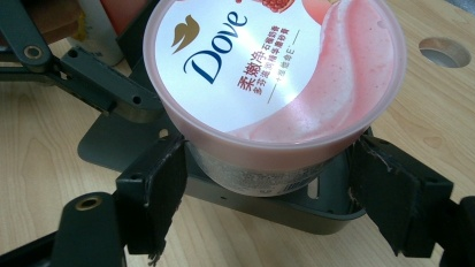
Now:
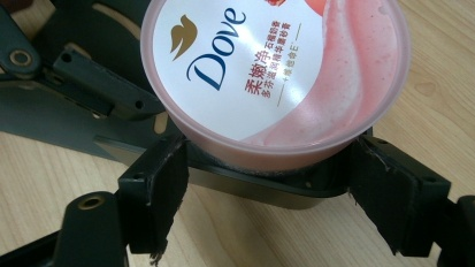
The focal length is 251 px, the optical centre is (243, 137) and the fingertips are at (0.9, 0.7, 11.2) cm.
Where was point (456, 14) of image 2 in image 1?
[456, 79]
